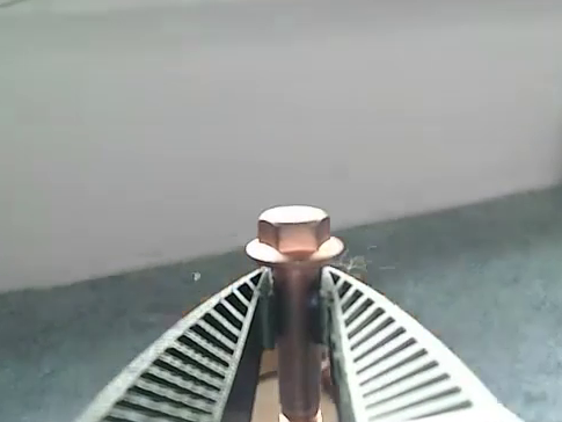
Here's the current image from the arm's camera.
<question>depth of the spot at [271, 23]
Give it in centimetres. No need to be exact. Number only.</question>
<answer>46</answer>
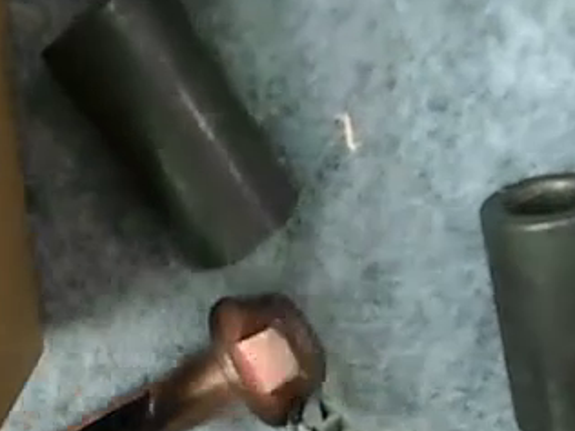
<question>depth of the spot at [170, 99]
Give it in centimetres. No need to be exact. Number only.</question>
<answer>10</answer>
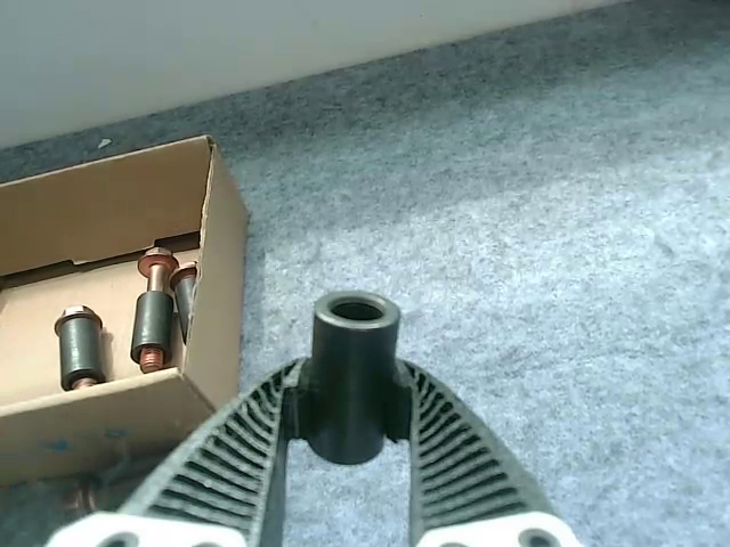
<question>depth of the spot at [698, 63]
Give it in centimetres. No need to be exact. Number only.</question>
<answer>34</answer>
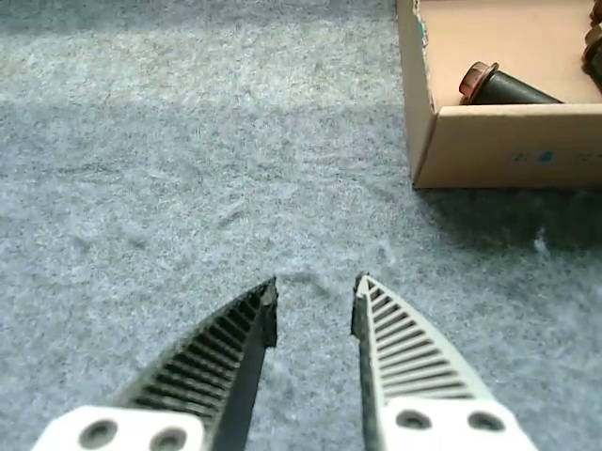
<question>depth of the spot at [326, 171]
Give it in centimetres. No need to be exact. Number only.</question>
<answer>20</answer>
